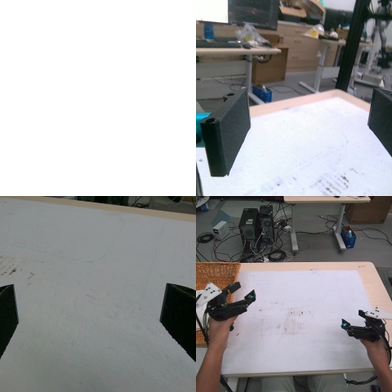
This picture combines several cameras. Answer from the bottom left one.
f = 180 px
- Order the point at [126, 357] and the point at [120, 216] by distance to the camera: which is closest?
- The point at [126, 357]
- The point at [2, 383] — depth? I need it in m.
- 0.151 m
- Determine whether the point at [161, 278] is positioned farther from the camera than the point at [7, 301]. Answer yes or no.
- Yes
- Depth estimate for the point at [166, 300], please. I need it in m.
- 0.104 m
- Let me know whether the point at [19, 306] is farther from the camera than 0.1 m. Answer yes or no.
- Yes
